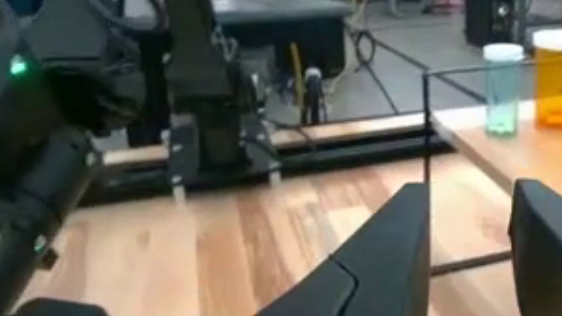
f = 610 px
Prompt: what is distance of point <246, 96> to the camera
In centimeters, please.
Response: 72.9 cm.

Prompt: Depth of point <456, 135> from the viewer (centimeters)?
Response: 41.9 cm.

Prompt: Need depth of point <261, 212> from the camera. In centimeters, please.
Response: 67.6 cm.

